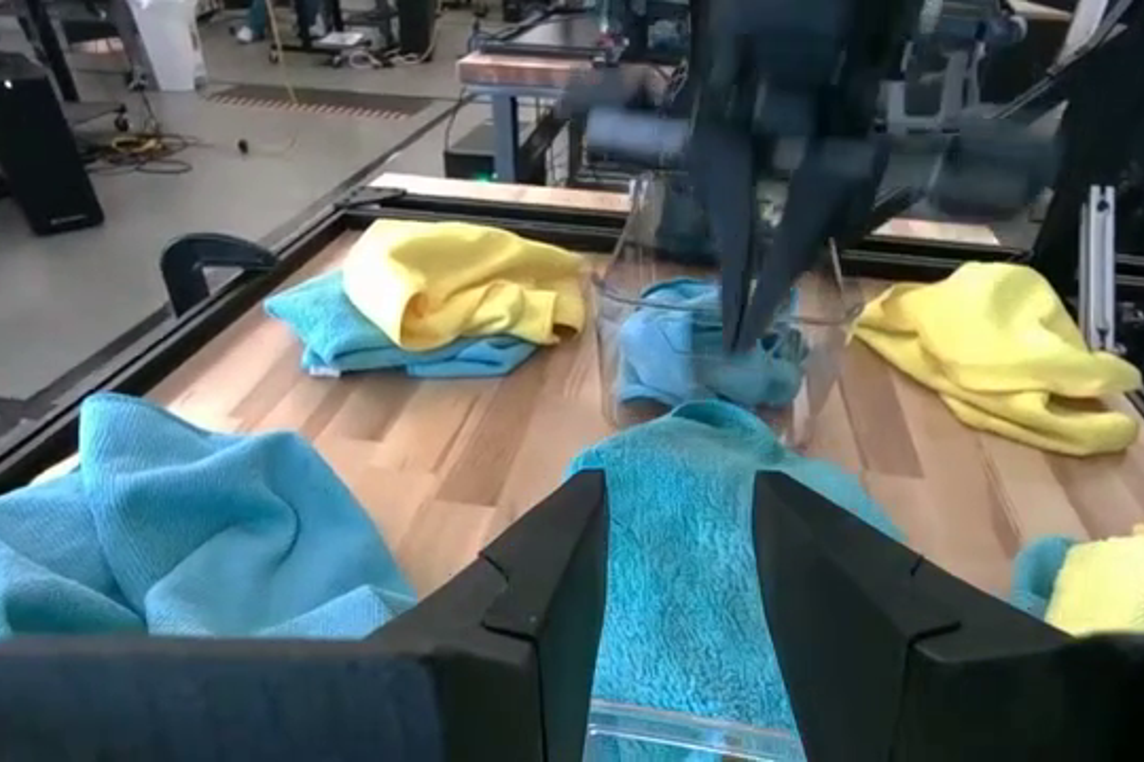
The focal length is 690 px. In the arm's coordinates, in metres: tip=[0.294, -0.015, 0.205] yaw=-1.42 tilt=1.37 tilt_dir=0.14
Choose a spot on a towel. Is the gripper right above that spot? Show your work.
Towel: pixel (683, 530)
Going straight down, the gripper lands: below the picture
Offset right in the picture ≈ 0.016 m
Offset up in the picture ≈ 0.115 m
Picture right, in the arm's axes = (cos(yaw), sin(yaw)) = (cos(-1.42), sin(-1.42)) = (0.150, -0.989)
Picture up, in the arm's axes = (-sin(yaw), cos(yaw)) = (0.989, 0.150)
Move = offset right * picture right + offset up * picture up = 0.016 * (0.150, -0.989) + 0.115 * (0.989, 0.150) = (0.116, 0.001) m
Goal = tip + move = (0.294, -0.015) + (0.116, 0.001) = (0.410, -0.014) m
Distance to move = sqrt(0.116^2 + 0.001^2) = 0.116 m
Lined up (within 0.02 m)? 0.116 >= 0.02, so no
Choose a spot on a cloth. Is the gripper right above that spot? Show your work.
Cloth: pixel (755, 373)
Going straight down, the gripper lands: below the picture
Offset right in the picture ≈ 0.078 m
Offset up in the picture ≈ 0.297 m
Picture right, in the arm's axes = (cos(yaw), sin(yaw)) = (cos(-1.42), sin(-1.42)) = (0.150, -0.989)
Picture up, in the arm's axes = (-sin(yaw), cos(yaw)) = (0.989, 0.150)
Move = offset right * picture right + offset up * picture up = 0.078 * (0.150, -0.989) + 0.297 * (0.989, 0.150) = (0.305, -0.033) m
Goal = tip + move = (0.294, -0.015) + (0.305, -0.033) = (0.599, -0.048) m
Distance to move = sqrt(0.305^2 + (-0.033)^2) = 0.307 m
Lined up (within 0.02 m)? 0.307 >= 0.02, so no
